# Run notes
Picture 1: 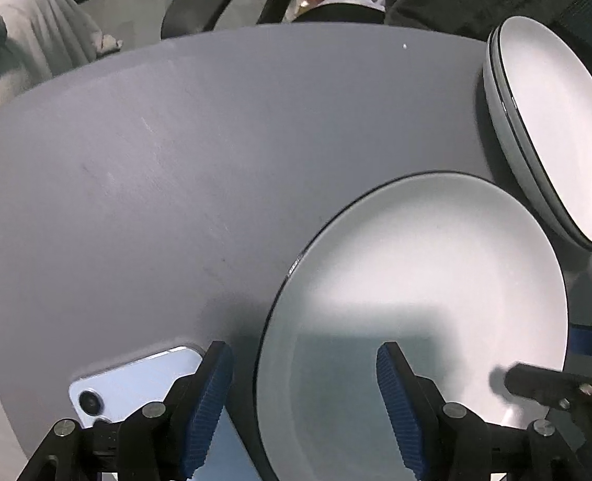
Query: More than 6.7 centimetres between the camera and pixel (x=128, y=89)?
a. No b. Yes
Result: b.
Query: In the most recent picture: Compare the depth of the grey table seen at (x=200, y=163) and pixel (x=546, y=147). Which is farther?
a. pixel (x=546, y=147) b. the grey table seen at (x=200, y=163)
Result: a.
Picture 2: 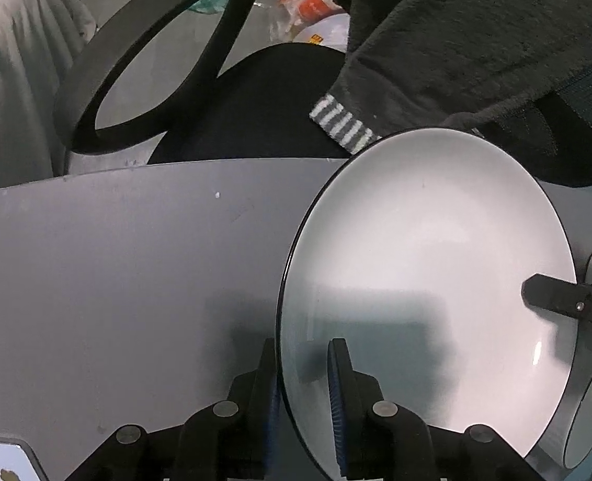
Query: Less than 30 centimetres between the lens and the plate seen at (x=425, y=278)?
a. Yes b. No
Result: a.
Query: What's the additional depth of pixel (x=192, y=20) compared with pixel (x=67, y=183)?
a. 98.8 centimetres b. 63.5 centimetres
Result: b.
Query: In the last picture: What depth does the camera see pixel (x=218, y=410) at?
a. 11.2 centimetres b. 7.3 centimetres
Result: b.
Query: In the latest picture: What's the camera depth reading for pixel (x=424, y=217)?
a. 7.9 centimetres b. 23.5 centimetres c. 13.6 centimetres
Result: c.
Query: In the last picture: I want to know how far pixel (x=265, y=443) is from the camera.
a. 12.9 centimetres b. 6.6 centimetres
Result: b.
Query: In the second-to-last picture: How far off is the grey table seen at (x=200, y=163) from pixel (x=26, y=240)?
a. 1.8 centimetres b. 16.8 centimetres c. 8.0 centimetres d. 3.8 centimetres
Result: c.
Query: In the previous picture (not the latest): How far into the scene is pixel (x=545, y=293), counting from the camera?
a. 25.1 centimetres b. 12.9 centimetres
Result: b.
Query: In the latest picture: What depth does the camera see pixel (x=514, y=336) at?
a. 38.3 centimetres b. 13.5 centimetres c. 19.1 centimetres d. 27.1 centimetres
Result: b.
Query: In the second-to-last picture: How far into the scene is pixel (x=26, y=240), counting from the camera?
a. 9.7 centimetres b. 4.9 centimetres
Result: a.
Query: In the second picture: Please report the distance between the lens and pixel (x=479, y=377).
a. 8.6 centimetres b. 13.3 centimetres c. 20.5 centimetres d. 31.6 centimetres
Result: b.
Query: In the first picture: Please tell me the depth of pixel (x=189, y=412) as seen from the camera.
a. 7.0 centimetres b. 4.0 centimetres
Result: a.
